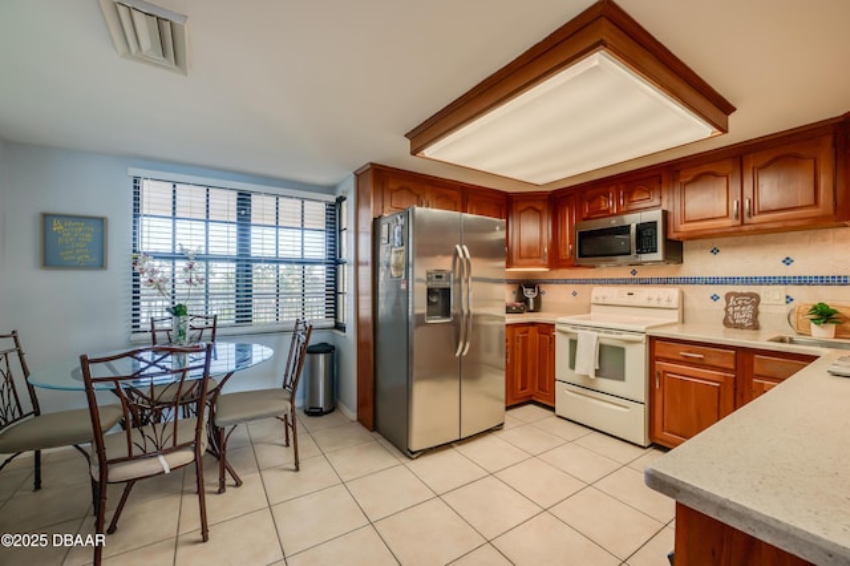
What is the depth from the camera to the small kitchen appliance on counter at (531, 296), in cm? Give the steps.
Edge pixels: (529, 281), (529, 312)
Actual size across the view: about 36.1 cm
Size in the image = 312 - 281 = 31 px
Focal length: about 360 px
Distance = focal length * actual size / size in the image = 360 * 36.1 / 31 = 419.2 cm
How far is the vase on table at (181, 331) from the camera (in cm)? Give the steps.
Edge pixels: (180, 315), (180, 345)
Actual size across the view: about 20.9 cm
Size in the image = 345 - 315 = 30 px
Distance = focal length * actual size / size in the image = 360 * 20.9 / 30 = 250.8 cm
